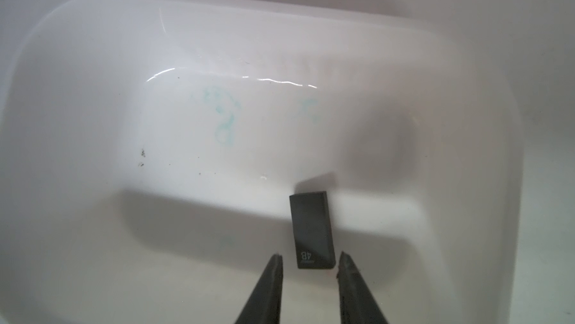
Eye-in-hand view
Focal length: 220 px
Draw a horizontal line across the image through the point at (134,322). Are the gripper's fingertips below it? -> No.
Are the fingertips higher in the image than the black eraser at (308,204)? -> No.
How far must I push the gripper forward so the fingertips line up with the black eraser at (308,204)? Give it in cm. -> The black eraser at (308,204): 5.0 centimeters.
